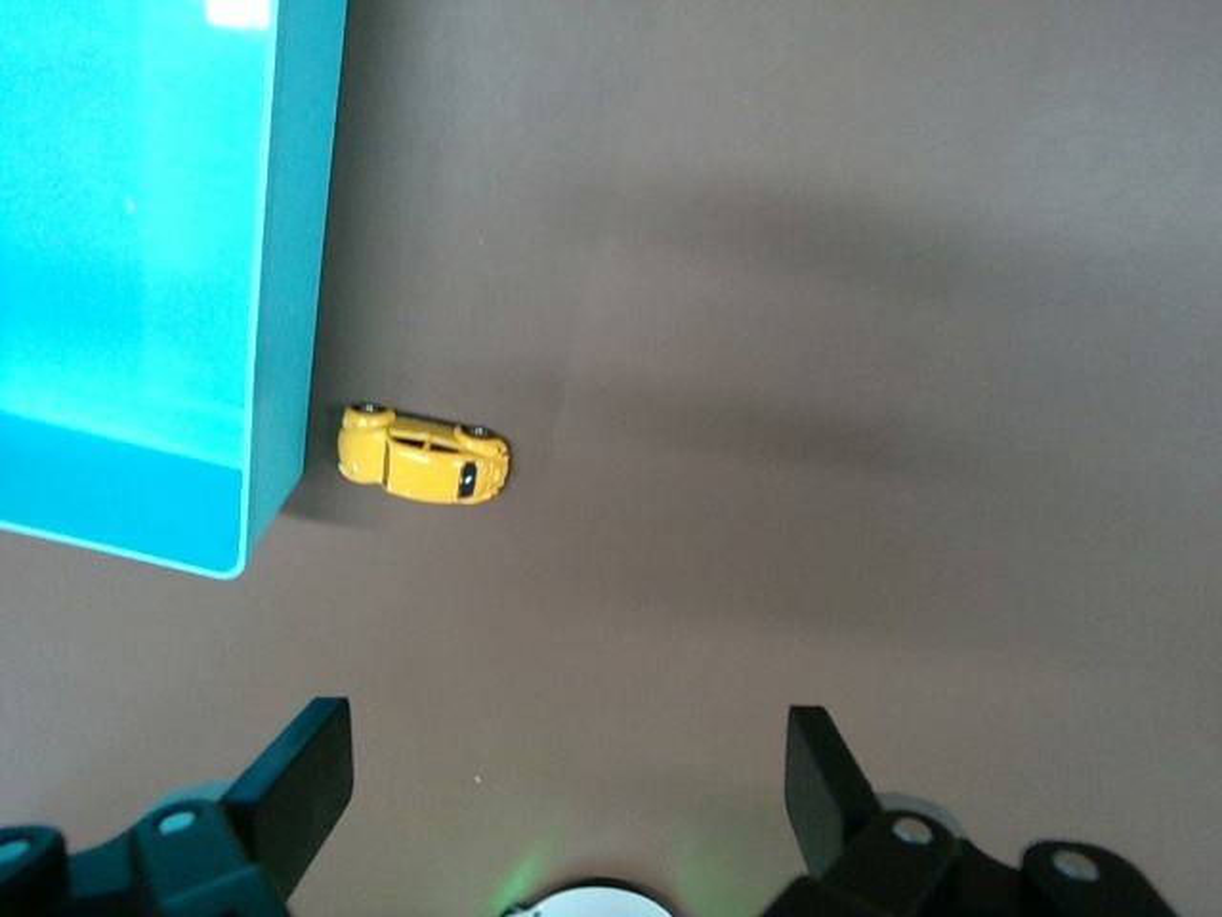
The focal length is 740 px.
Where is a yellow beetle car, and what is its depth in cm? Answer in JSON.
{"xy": [426, 459], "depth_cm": 44.5}
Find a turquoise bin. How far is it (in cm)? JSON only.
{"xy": [167, 125], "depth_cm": 39.8}
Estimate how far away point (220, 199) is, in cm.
41.3
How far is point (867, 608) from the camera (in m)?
0.52
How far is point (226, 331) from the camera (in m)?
0.45
